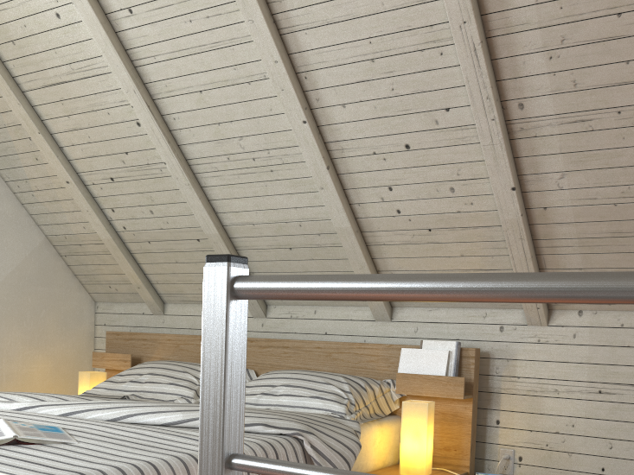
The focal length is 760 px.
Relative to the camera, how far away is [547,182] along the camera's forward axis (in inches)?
91.2

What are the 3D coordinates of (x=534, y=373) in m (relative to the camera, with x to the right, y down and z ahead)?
(0.76, 0.47, 2.62)

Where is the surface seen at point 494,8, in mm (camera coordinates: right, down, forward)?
(447, -569, 2061)

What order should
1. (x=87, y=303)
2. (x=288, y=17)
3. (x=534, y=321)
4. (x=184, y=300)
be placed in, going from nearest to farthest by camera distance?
1. (x=288, y=17)
2. (x=534, y=321)
3. (x=184, y=300)
4. (x=87, y=303)

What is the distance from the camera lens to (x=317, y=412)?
257 cm

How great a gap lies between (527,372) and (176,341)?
5.14 feet

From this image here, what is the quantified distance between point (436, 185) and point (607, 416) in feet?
3.12

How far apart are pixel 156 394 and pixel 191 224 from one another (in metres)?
0.70

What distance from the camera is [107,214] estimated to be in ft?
10.9

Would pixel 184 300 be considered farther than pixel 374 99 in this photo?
Yes

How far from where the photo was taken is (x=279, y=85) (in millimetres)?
2443

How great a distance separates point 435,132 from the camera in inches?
93.2

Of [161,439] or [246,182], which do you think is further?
[246,182]

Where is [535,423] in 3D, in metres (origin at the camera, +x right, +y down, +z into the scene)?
(0.76, 0.64, 2.59)

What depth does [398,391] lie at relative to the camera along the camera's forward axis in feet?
8.81

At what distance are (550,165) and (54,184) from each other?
2083 millimetres

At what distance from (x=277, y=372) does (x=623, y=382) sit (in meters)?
1.21

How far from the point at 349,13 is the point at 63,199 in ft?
5.59

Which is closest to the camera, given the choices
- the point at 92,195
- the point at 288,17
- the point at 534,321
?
the point at 288,17

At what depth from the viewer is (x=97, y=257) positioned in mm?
3571

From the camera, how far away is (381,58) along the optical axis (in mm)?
2287

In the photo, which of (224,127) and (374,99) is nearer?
(374,99)

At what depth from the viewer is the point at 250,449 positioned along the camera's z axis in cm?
189
